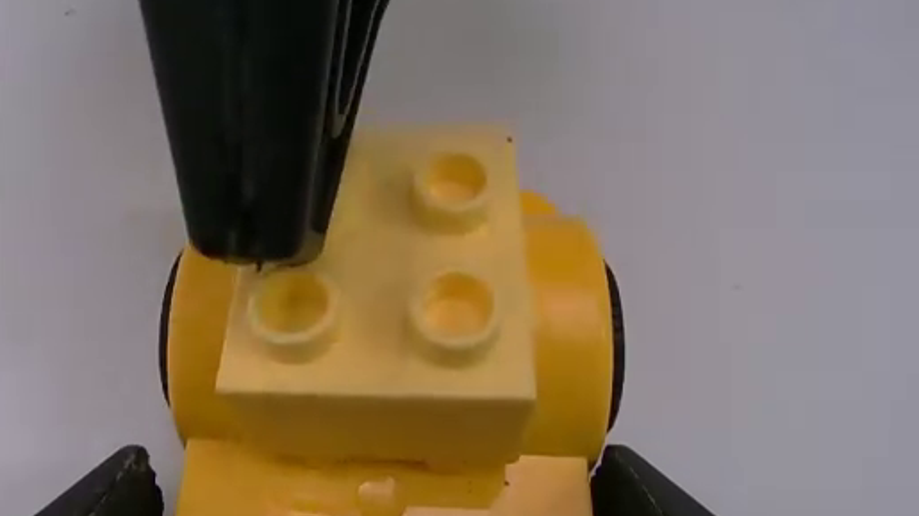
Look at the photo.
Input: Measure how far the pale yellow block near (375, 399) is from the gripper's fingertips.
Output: Approx. 2.7 cm
